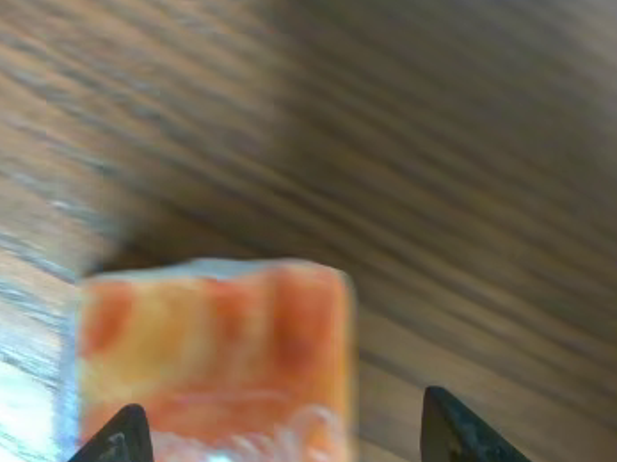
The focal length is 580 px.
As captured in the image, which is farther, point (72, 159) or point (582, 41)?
point (582, 41)

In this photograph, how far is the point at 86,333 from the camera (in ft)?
0.358

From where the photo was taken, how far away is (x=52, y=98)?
0.120m

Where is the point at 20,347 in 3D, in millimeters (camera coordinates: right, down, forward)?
(-61, 25, 118)

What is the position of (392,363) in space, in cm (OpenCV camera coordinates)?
(2.0, 3.3, 14.4)

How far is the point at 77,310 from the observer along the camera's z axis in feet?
0.399

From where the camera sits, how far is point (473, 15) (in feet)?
0.496

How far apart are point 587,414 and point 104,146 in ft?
0.473

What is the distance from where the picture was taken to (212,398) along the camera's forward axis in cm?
11.0

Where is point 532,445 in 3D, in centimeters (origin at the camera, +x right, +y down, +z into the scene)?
(5.9, 5.7, 15.6)

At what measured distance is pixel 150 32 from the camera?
0.415 ft

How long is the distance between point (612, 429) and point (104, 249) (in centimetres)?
14.4

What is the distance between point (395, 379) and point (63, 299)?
81mm

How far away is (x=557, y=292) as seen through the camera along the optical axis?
0.521 ft

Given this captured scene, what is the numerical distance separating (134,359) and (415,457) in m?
0.078

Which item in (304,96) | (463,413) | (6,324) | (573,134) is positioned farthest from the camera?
(573,134)

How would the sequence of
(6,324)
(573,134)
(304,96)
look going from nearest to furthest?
(6,324) < (304,96) < (573,134)

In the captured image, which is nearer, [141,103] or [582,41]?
[141,103]

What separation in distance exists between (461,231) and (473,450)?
8.3 cm

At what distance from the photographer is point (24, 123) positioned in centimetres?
11.9

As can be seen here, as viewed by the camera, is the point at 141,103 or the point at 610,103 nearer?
the point at 141,103

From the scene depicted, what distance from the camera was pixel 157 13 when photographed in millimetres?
127

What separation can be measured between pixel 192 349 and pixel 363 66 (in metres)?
0.079
